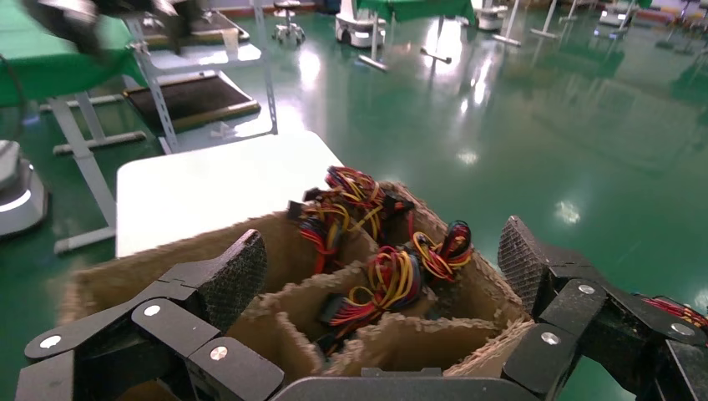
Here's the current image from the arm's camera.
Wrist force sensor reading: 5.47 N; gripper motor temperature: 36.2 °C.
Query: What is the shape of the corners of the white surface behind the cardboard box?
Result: The visible corners of the white surface are rounded.
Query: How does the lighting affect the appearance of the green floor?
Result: The overhead lighting produces bright reflections on the glossy green floor.
Query: Tell me which of the surface at (437, 170) and the box at pixel (410, 342) is more distant from the lens.
Result: The surface at (437, 170).
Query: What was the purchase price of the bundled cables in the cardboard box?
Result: The purchase price of the cables cannot be determined from the photo.
Query: Need depth of the surface at (424, 83) from the camera. A rough figure will do.
Result: ~11 ft.
Query: From the camera, how far is the surface at (51, 180)? A rough figure will do.
Result: ~6 ft.
Query: Estimate how far from the lens the surface at (140, 80) is. A rough figure will do.
Result: ~4 ft.
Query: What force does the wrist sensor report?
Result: 5.47 N
